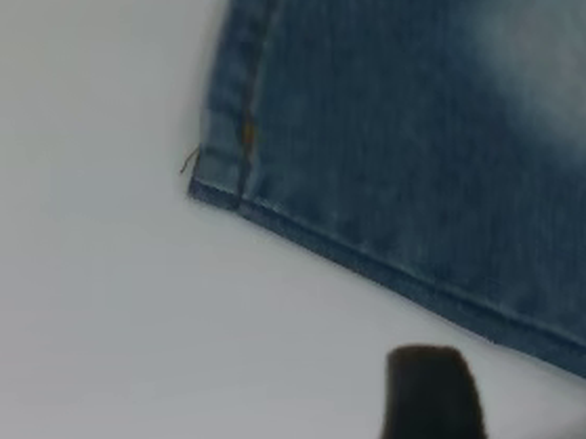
- depth of pixel (1, 82)
1: 12 centimetres 2: 23 centimetres 3: 42 centimetres 4: 78 centimetres
- 3
- What distance is there between pixel (162, 49) and pixel (389, 135)?
1: 4 centimetres 2: 8 centimetres 3: 1 centimetre 4: 2 centimetres
- 2
- From this vantage point, how far off is pixel (162, 49)?
1: 72 centimetres 2: 43 centimetres
- 2
- How far off is pixel (290, 404) from whoever took this picture?
1: 20 centimetres 2: 5 centimetres 3: 40 centimetres 4: 10 centimetres
- 3
- Give an estimate of the distance between pixel (290, 404) and pixel (1, 82).
1: 7 centimetres 2: 14 centimetres
- 2
